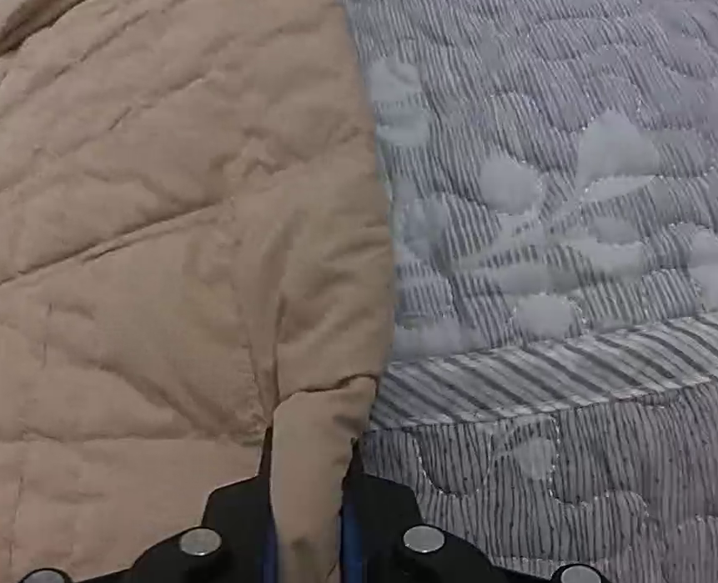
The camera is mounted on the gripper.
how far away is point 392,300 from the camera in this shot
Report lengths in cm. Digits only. 12.2
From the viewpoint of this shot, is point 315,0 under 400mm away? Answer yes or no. Yes
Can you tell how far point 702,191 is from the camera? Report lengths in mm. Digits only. 114
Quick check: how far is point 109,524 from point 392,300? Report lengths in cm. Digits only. 9.9
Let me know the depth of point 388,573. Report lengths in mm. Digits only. 73
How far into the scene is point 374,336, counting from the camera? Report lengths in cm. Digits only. 11.6
